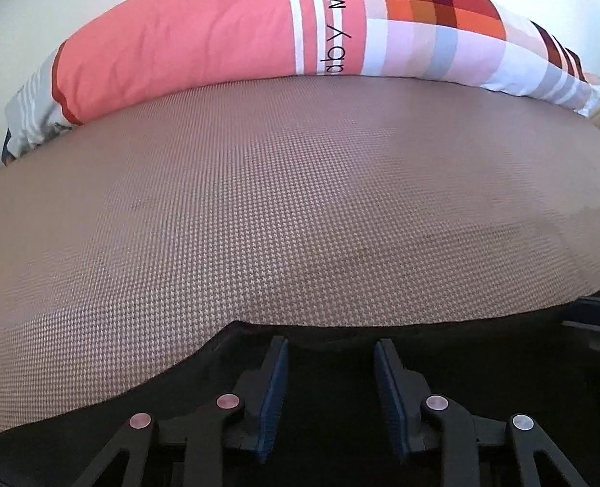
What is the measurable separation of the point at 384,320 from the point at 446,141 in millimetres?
187

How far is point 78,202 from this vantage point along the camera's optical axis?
19.6cm

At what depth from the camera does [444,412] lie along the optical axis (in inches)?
2.55

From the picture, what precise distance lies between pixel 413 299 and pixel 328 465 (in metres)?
0.09

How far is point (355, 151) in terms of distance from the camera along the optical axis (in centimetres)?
21.8

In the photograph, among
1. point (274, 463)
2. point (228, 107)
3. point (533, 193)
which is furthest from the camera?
point (228, 107)

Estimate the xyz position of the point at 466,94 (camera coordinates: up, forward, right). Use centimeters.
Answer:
(20.1, 30.5, 21.0)

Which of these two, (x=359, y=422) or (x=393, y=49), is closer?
(x=359, y=422)

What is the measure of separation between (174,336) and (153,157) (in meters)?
0.16

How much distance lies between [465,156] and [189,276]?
0.23 m

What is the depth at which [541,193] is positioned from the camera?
0.654 feet

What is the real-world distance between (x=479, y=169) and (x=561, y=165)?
151 mm

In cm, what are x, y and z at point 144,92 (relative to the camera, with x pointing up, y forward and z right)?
(17.6, 27.5, -18.1)

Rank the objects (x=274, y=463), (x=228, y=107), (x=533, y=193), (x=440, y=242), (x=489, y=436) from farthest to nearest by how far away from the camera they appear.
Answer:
(x=228, y=107) > (x=533, y=193) > (x=440, y=242) > (x=274, y=463) > (x=489, y=436)

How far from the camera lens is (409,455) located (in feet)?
0.19

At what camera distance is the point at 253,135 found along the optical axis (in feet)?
0.76

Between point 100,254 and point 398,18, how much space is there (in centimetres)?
34.3

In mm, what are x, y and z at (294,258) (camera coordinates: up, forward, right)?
(-8, 160, -3)

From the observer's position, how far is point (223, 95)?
0.28m

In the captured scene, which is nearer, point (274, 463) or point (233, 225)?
point (274, 463)

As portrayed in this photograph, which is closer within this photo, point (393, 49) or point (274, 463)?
point (274, 463)

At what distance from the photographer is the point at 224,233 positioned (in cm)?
17.1

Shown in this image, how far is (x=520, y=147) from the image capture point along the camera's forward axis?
24.2cm
